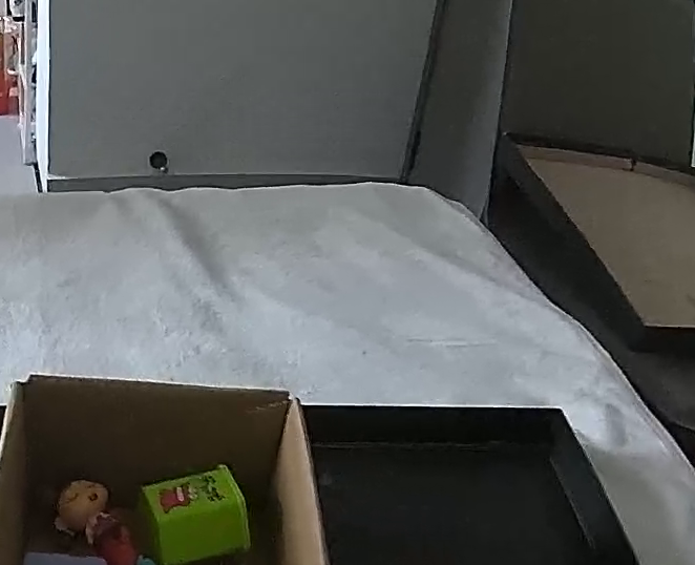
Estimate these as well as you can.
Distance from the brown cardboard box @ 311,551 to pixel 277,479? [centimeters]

~8.5 centimeters

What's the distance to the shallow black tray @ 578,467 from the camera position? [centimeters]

~52.8 centimeters

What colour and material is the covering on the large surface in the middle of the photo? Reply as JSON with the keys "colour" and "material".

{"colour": "white", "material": "cloth"}

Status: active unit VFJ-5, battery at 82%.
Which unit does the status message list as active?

The active unit is VFJ-5.

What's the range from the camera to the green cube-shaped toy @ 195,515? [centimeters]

~37.4 centimeters

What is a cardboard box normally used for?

It is normally used for storing or carrying things.

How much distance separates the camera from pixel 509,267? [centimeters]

~81.2 centimeters

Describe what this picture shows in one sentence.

An open cardboard box holding a small doll-like figure and a bright green item sits beside an empty black tray, with a pale cloth-covered surface and grey panels behind them.

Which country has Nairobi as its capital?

Kenya

